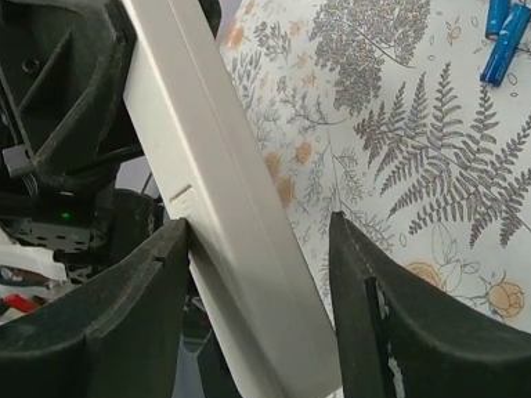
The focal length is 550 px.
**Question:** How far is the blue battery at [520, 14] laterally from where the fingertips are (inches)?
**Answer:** 5.3 right

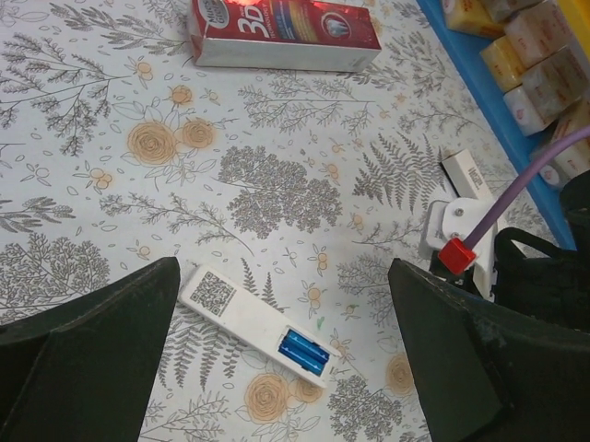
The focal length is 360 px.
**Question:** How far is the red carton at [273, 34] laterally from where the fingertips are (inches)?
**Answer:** 0.6 left

